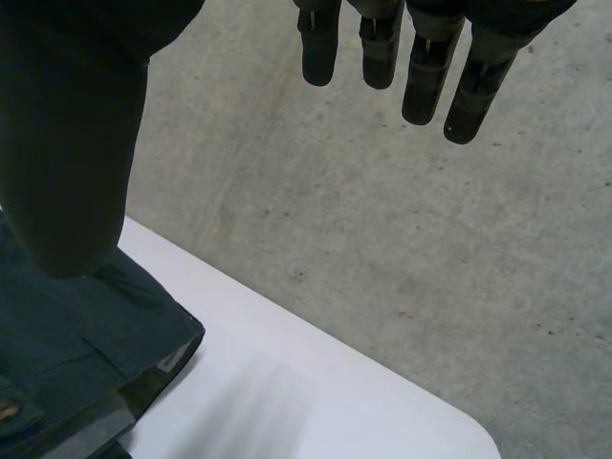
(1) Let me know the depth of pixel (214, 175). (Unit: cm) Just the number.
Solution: 73.0
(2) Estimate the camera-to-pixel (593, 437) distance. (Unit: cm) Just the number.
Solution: 65.2
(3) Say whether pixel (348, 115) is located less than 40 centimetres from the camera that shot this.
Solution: No.
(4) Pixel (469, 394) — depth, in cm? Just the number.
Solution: 68.9
